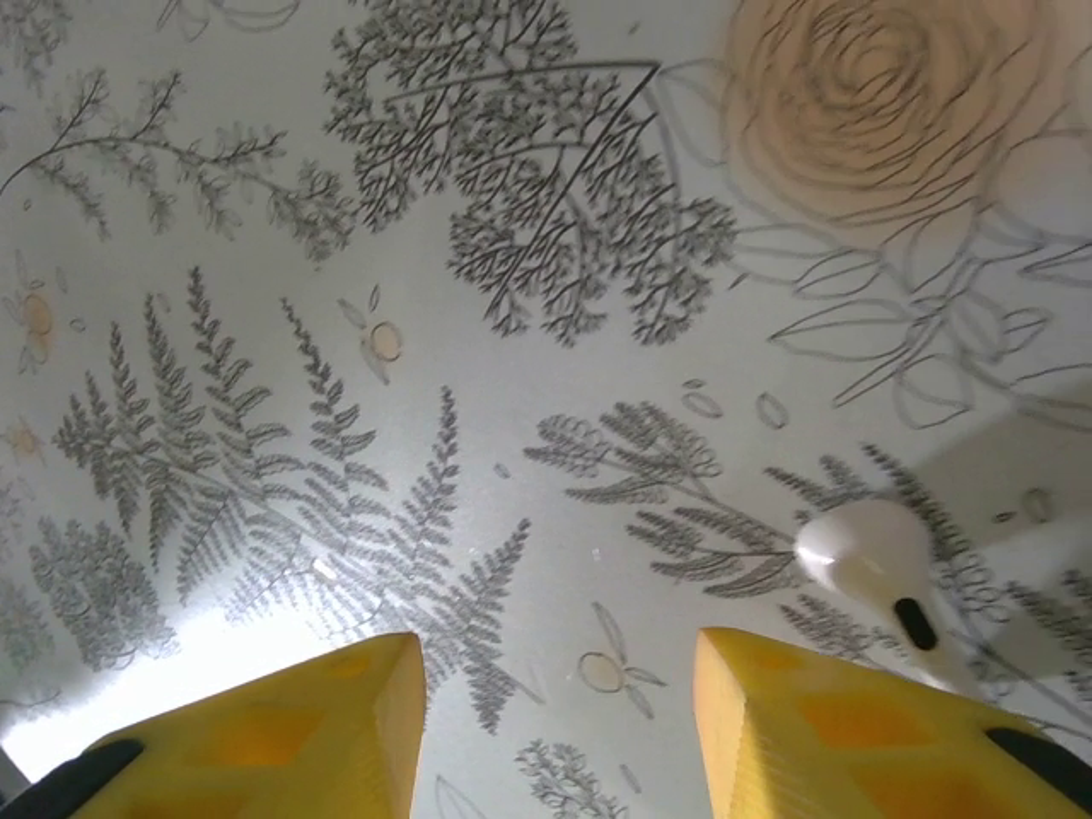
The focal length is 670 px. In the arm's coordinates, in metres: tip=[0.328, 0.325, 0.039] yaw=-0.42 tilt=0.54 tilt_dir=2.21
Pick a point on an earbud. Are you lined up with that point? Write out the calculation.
Earbud: pixel (862, 550)
Going straight down, the gripper lands at: (625, 591)
Offset right in the picture ~ 0.037 m
Offset up in the picture ~ 0.014 m
Picture right, in the arm's axes = (cos(yaw), sin(yaw)) = (cos(-0.42), sin(-0.42)) = (0.913, -0.408)
Picture up, in the arm's axes = (-sin(yaw), cos(yaw)) = (0.408, 0.913)
Move = offset right * picture right + offset up * picture up = 0.037 * (0.913, -0.408) + 0.014 * (0.408, 0.913) = (0.039, -0.002) m
Goal = tip + move = (0.328, 0.325) + (0.039, -0.002) = (0.367, 0.323) m
Length of the move = sqrt(0.039**2 + (-0.002)**2) = 0.039 m
Lined up (within 0.02 m)? 0.039 >= 0.02, so no
